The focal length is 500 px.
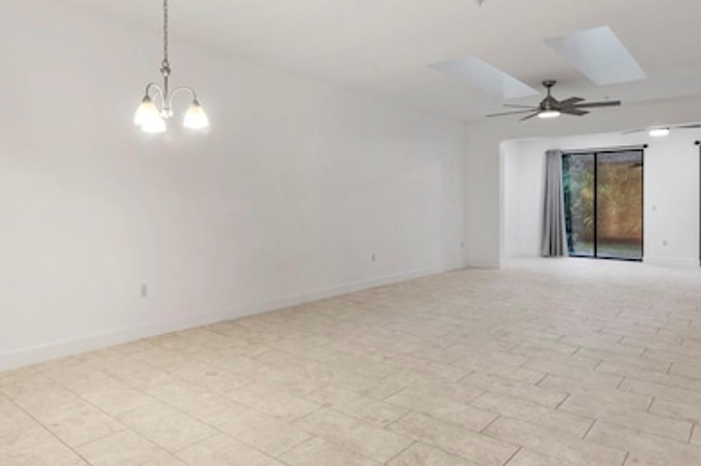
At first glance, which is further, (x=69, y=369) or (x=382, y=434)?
(x=69, y=369)

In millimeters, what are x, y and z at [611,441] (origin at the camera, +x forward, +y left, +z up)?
(2847, -1346, -1084)

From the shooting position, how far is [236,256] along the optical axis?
5.37 metres

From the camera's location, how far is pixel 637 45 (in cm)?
534

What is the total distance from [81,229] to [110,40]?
5.52 feet

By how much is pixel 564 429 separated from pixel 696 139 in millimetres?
9766

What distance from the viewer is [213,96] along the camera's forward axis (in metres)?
4.98

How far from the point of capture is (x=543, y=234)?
1218cm

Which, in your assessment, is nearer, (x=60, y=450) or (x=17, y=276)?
(x=60, y=450)

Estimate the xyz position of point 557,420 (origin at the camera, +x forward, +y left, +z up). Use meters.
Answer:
(3.08, -1.17, -1.07)

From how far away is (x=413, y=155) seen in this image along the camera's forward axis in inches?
330

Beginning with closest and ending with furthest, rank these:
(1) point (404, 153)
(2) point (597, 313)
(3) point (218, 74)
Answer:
(3) point (218, 74) → (2) point (597, 313) → (1) point (404, 153)

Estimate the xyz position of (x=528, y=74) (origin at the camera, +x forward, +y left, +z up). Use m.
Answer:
(6.48, -2.23, 2.04)

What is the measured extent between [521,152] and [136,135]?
32.9ft

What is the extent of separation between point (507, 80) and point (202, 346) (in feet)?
18.8

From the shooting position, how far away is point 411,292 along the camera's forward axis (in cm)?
718

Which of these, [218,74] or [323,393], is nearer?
[323,393]

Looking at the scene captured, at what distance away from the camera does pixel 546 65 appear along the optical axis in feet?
19.8

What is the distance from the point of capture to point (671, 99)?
317 inches

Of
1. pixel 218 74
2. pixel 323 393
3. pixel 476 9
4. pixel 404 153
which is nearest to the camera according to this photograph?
pixel 323 393

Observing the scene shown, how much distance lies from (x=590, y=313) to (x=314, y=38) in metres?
4.30

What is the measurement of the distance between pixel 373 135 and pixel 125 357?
4.78 m

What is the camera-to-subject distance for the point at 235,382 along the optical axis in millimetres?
3523
